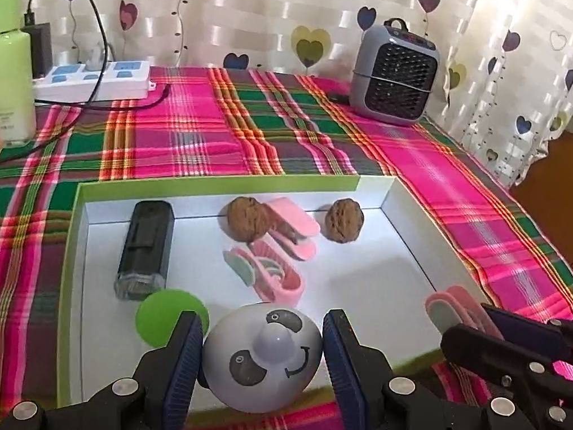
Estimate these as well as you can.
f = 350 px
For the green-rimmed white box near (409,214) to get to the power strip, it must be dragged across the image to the left.
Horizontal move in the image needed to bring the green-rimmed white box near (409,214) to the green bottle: left.
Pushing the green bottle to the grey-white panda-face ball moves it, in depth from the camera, closer
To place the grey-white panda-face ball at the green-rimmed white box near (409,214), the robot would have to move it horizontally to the right in the image.
